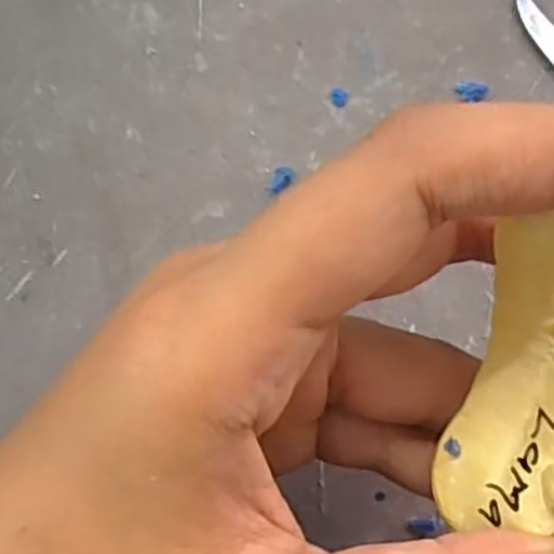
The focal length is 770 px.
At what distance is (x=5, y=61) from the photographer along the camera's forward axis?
0.692ft

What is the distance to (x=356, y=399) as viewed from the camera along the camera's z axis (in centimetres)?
14.7

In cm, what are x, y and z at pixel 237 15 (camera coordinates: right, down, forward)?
(-1.1, -7.0, 21.2)

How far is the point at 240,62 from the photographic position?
0.690 feet

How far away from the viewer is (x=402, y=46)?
20.9 cm

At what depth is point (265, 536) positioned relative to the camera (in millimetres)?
118

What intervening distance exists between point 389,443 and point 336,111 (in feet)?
0.309

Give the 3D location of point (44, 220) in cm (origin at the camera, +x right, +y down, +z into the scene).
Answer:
(-6.0, -1.4, 20.2)

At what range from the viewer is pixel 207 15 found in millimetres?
212

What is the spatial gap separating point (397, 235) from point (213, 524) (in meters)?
0.050

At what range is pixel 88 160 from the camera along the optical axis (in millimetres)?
205

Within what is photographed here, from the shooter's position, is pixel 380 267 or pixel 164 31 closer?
pixel 380 267

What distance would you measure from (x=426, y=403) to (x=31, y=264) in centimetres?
11.0

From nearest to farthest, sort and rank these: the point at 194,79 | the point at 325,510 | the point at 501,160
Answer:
the point at 501,160, the point at 325,510, the point at 194,79

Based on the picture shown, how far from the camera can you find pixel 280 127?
0.206m

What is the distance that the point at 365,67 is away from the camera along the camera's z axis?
0.684 feet

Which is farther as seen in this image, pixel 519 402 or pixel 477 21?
pixel 477 21

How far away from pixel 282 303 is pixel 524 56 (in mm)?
138

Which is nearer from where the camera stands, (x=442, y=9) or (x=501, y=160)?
(x=501, y=160)

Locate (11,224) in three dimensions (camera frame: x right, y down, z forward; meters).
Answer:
(-0.069, -0.014, 0.202)

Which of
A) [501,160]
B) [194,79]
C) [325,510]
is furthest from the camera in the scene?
[194,79]

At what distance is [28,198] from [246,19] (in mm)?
75
